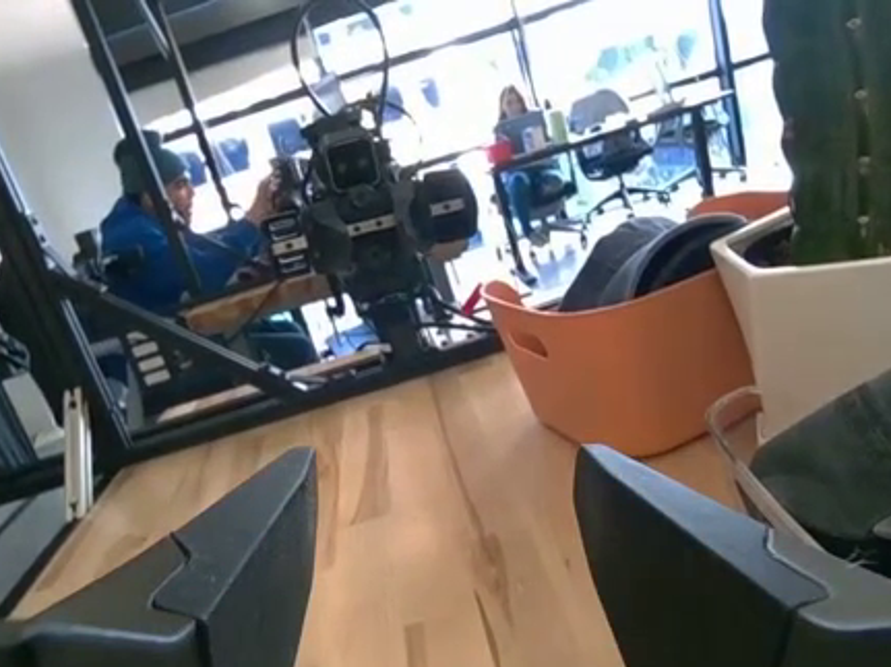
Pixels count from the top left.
Prompt: I need to line up with the white pot at (850, 319). How far sideways?
Response: Right by 20.6 cm

Prompt: Determine the left-right offset of the orange bin at (627, 368) from the fingertips.
Response: Right by 14.2 cm

Prompt: Would a 10 cm advance of the TCP along its approach vector fall short of the orange bin at (627, 368)? Yes or no?
Response: Yes

Prompt: if the hand moves 17 cm straight ahead, does it still fall short of the white pot at (850, 319)
Yes or no?
Response: Yes

